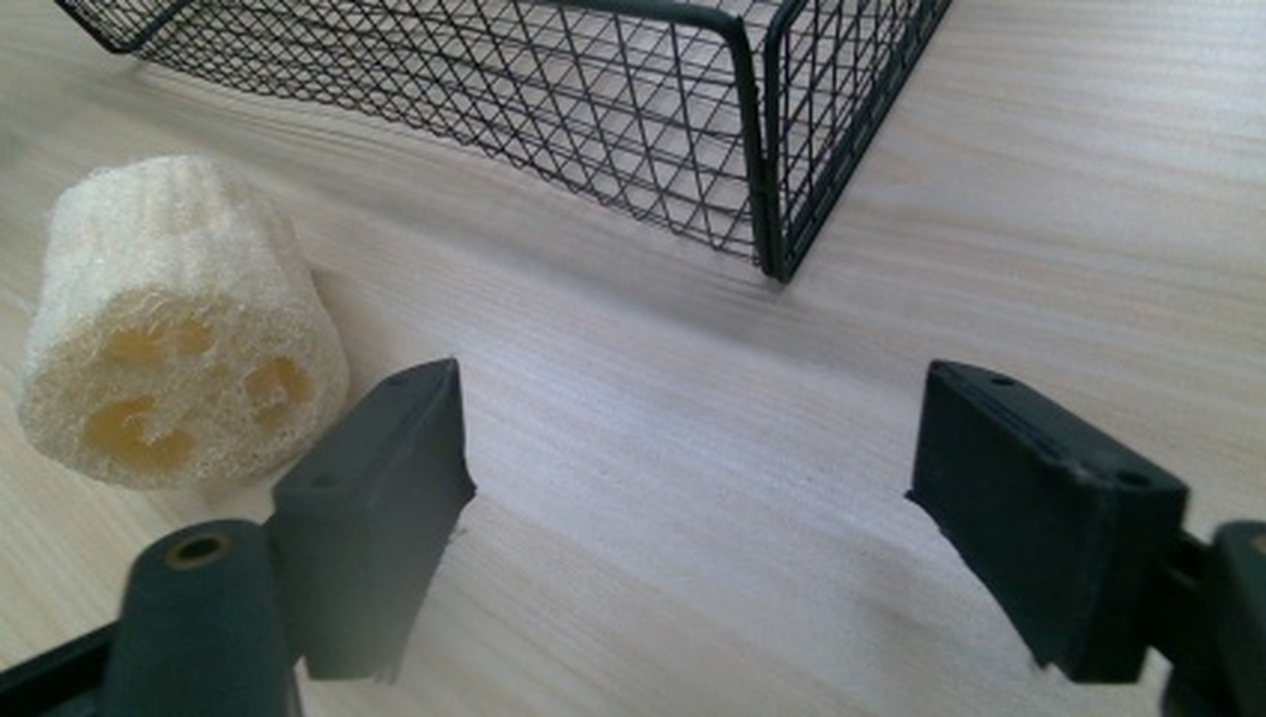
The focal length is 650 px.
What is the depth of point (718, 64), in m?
0.222
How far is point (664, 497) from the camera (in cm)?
15.3
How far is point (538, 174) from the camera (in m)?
0.216
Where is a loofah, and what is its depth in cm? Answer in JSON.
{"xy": [171, 321], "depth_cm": 14.3}
